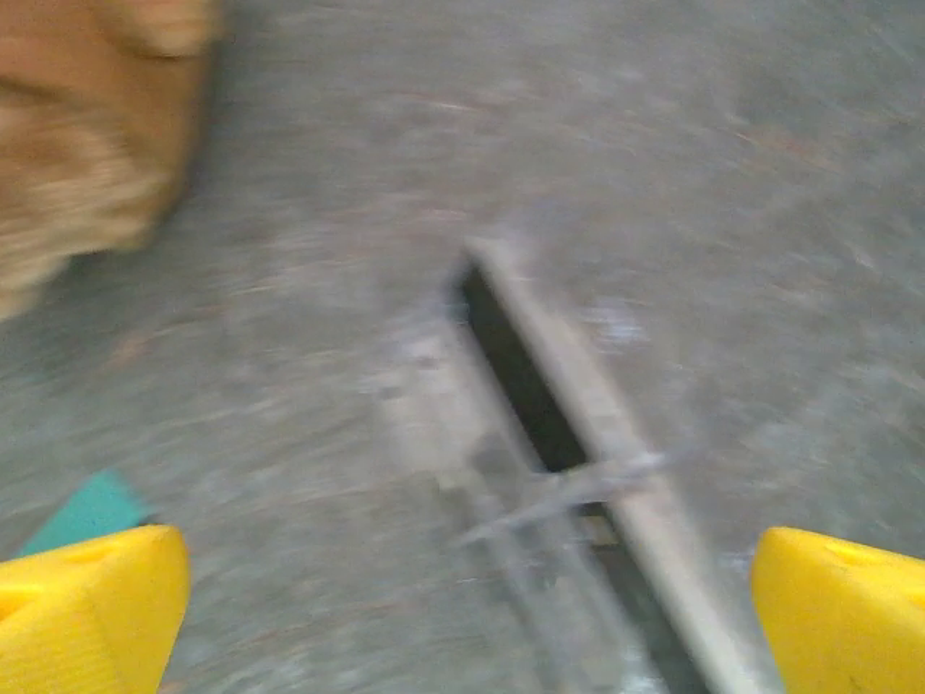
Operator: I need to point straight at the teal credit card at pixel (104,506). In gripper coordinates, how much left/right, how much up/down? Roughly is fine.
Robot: Go 7 inches to the left and 5 inches down.
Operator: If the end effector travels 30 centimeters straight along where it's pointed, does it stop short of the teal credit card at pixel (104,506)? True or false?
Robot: false
